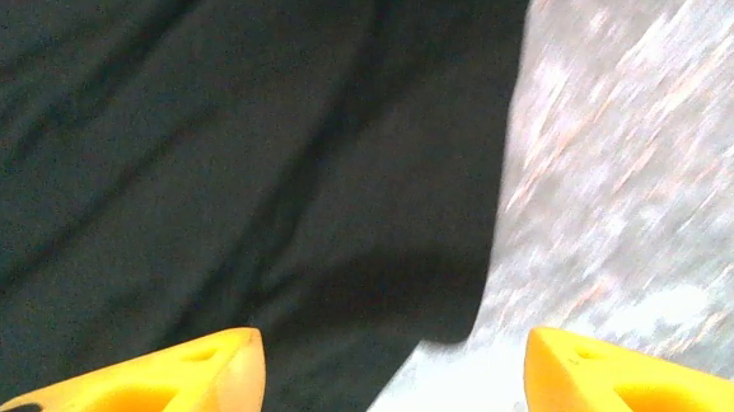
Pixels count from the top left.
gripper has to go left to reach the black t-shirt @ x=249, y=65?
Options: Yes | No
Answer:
Yes
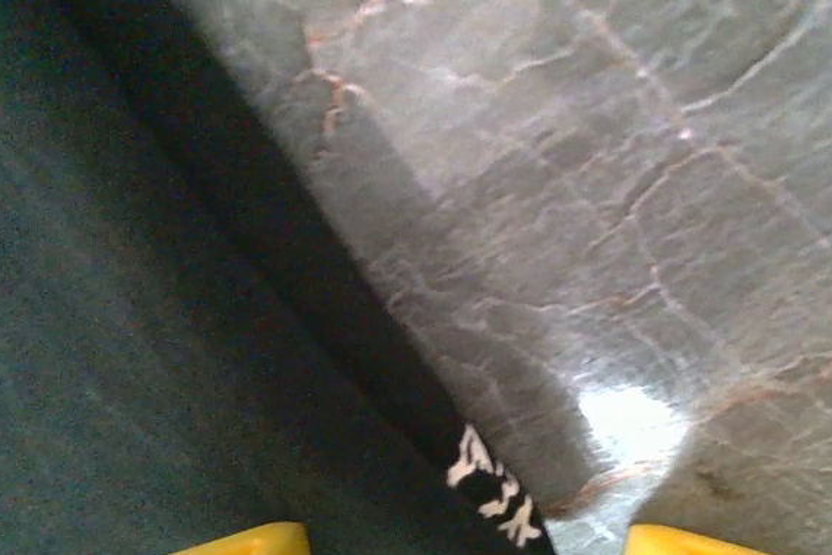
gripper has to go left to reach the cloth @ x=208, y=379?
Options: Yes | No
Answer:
Yes
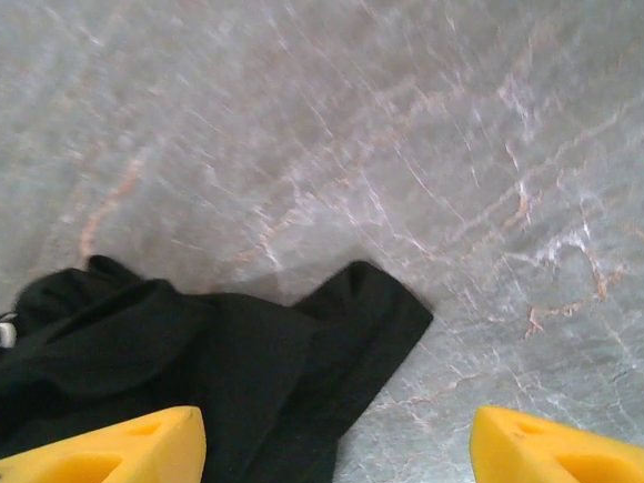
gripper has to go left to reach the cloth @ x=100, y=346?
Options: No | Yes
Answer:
Yes
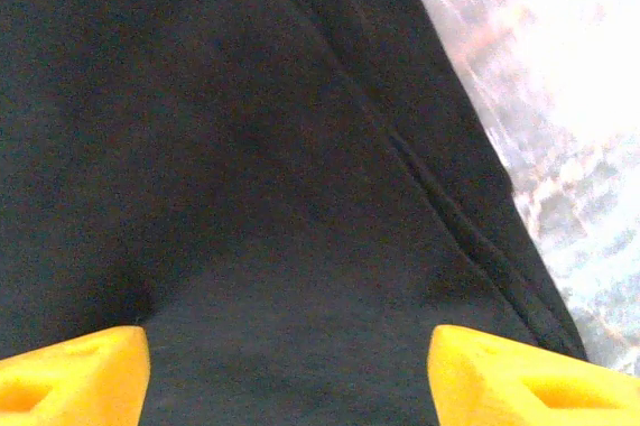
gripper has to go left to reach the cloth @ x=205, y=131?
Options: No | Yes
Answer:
Yes
